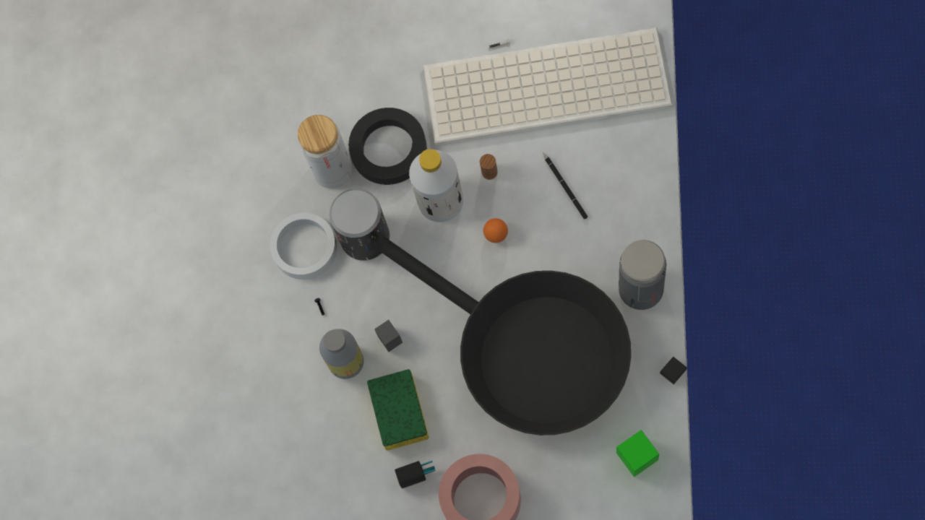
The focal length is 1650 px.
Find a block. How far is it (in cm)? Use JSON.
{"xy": [673, 370], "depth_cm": 232.1}
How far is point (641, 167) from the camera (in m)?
2.438
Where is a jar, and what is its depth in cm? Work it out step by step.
Position in the image: (324, 151)
Opposite edges: (306, 159), (343, 143)
Size in pixels = sqrt((343 - 306)^2 + (159 - 143)^2) = 40 px
Actual size: about 5.9 cm
Distance = focal length * actual size / size in pixels = 1650 * 5.9 / 40 = 243.4 cm
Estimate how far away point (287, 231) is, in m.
2.448
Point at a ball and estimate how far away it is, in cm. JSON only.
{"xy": [495, 230], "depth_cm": 238.6}
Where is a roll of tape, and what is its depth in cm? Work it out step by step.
Position in the image: (375, 123)
Opposite edges: (366, 177), (406, 111)
Size in pixels = sqrt((406 - 366)^2 + (177 - 111)^2) = 77 px
Actual size: about 11.9 cm
Distance = focal length * actual size / size in pixels = 1650 * 11.9 / 77 = 255.0 cm
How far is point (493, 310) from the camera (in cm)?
236.5
